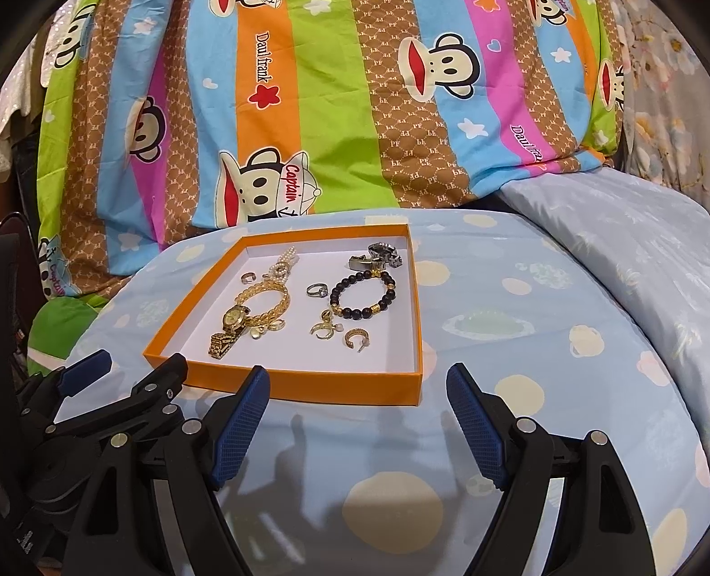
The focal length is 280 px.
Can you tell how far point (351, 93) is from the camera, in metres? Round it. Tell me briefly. In camera coordinates, point (351, 93) has a depth of 0.47 m.
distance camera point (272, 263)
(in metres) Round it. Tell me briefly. The z-distance from the camera to point (272, 263) is 0.32 m.
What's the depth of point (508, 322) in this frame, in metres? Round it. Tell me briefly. Seen from the camera, point (508, 322) lies at a depth of 0.20 m.
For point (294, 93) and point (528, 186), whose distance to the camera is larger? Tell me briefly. Between point (294, 93) and point (528, 186), the greater distance from the camera belongs to point (294, 93).
